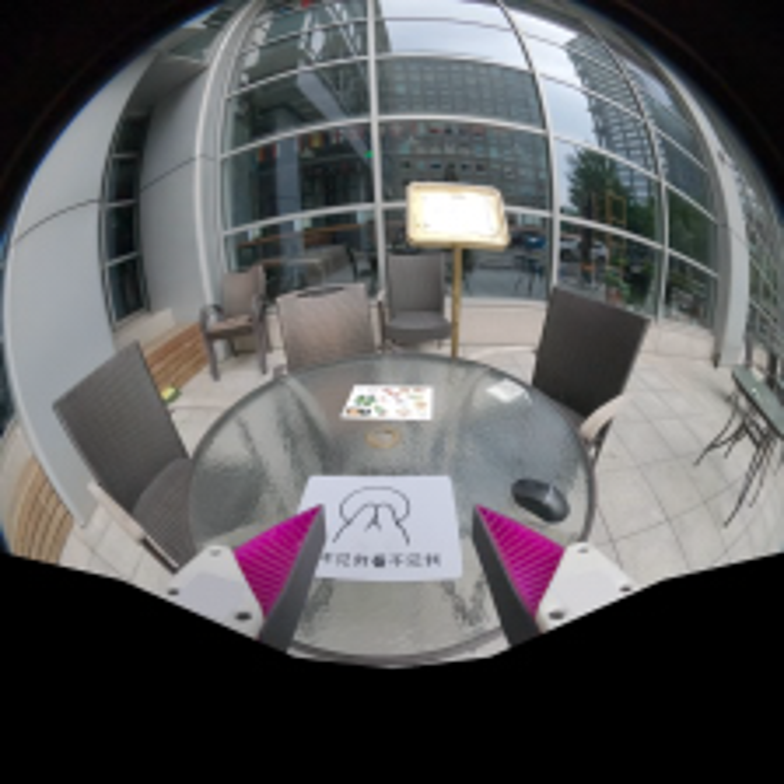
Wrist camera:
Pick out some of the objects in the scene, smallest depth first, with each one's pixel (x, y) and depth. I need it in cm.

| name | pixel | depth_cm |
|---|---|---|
| black computer mouse | [547, 502] | 42.3 |
| white paper with drawing | [376, 526] | 44.6 |
| sticker sheet | [365, 400] | 77.8 |
| gold sign stand | [439, 215] | 112.7 |
| brown wicker chair | [586, 351] | 114.7 |
| brown wicker chair | [316, 323] | 157.2 |
| wooden bench | [173, 358] | 250.5 |
| brown wicker chair | [411, 309] | 276.4 |
| brown wicker chair | [239, 309] | 287.7 |

